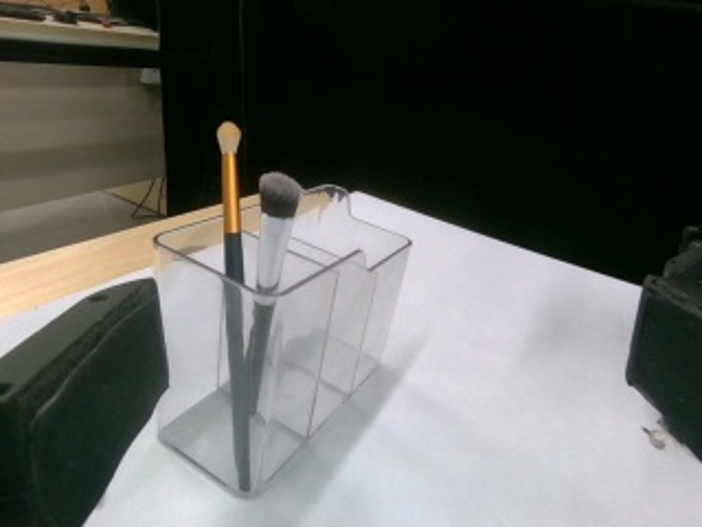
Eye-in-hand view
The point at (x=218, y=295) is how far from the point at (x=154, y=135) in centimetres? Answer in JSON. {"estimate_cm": 177.6}
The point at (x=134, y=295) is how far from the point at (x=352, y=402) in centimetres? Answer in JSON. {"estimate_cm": 20.1}
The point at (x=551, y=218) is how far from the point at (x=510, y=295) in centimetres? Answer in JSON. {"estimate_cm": 80.0}
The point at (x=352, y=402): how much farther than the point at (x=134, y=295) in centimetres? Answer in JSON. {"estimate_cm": 18.4}
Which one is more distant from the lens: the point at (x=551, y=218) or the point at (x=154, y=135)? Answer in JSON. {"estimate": "point at (x=154, y=135)"}
